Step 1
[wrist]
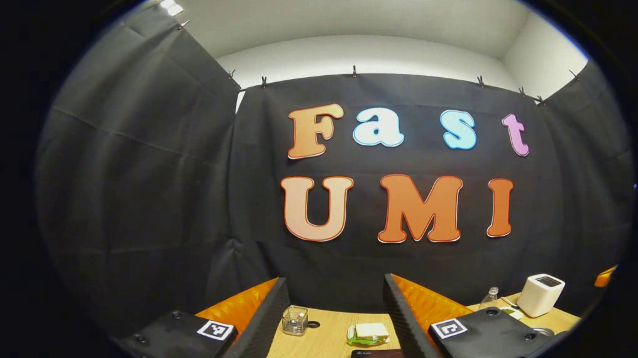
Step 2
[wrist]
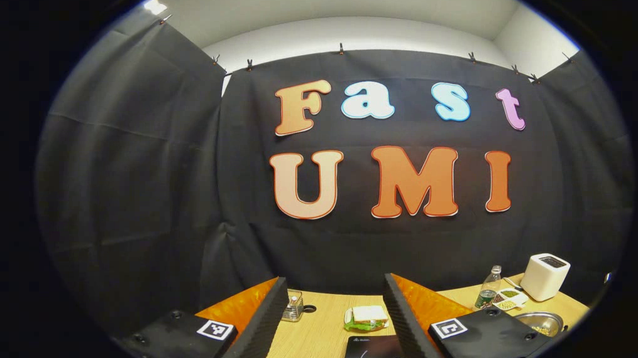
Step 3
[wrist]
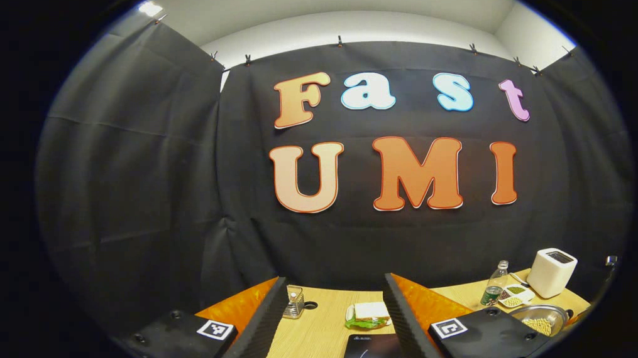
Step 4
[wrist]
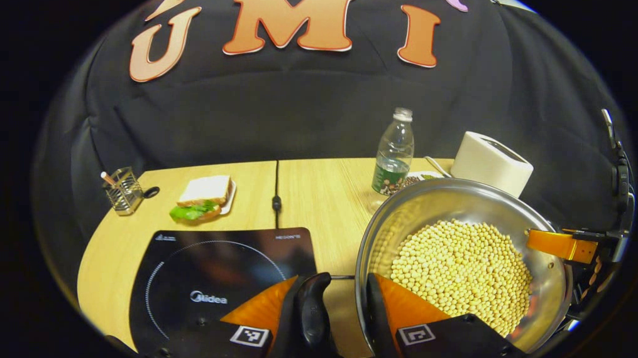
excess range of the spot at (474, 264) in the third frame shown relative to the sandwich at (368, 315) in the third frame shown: 0.153 meters
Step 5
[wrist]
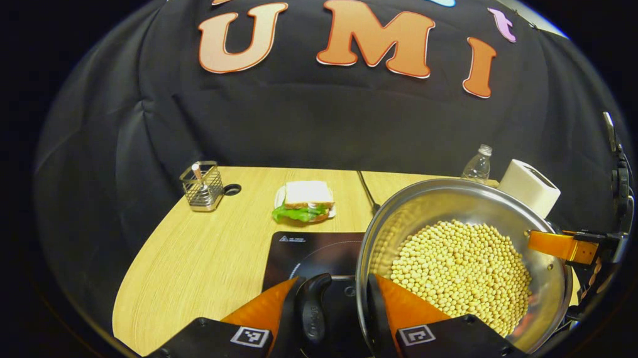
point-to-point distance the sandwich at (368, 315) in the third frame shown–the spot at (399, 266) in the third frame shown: 0.311 meters
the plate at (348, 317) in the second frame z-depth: 0.494 meters
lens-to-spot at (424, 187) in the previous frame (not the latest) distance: 0.187 meters
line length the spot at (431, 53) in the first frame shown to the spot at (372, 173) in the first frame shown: 1.453 meters
